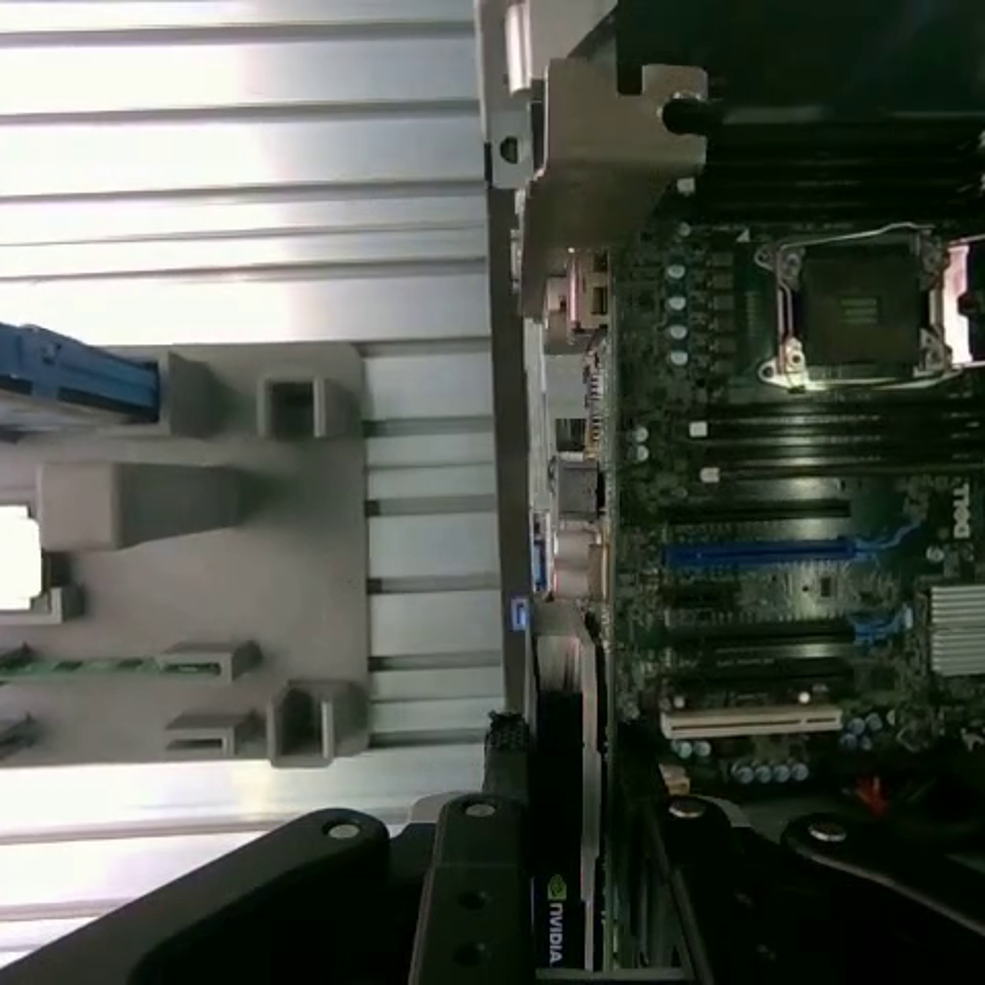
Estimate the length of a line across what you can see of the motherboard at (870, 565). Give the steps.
Actual span ~ 26.6 cm
Endpoints: (860, 216), (877, 760)
Apparent span = sqrt((877 - 860)**2 + (760 - 216)**2) = 544 px
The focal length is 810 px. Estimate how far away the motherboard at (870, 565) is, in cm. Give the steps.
Depth = focal length * actual span / apparent span = 810 * 26.6 / 544 = 39.6 cm
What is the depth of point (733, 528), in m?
0.396
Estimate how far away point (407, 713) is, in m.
0.413
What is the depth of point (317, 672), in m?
0.406
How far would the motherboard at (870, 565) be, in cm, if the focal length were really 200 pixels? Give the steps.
Depth = focal length * actual span / apparent span = 200 * 26.6 / 544 = 9.8 cm
